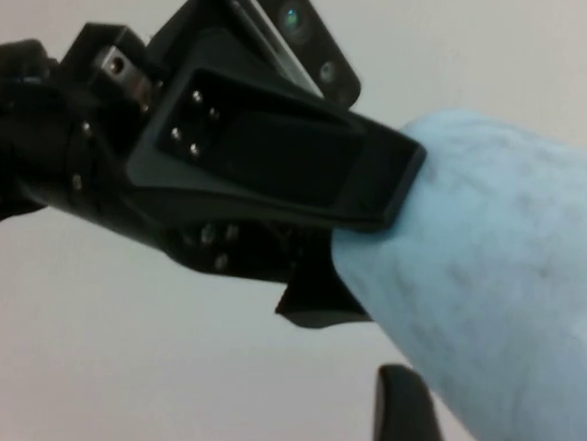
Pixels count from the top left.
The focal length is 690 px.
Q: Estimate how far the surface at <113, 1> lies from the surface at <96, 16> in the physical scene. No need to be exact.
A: Around 2 centimetres, point to point.
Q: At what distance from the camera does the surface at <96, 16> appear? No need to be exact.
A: The depth is 60 centimetres.
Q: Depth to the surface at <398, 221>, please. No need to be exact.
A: I'd estimate 17 centimetres.
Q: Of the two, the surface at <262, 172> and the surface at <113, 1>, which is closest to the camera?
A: Closer: the surface at <262, 172>
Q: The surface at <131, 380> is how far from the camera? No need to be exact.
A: Estimated at 70 centimetres.
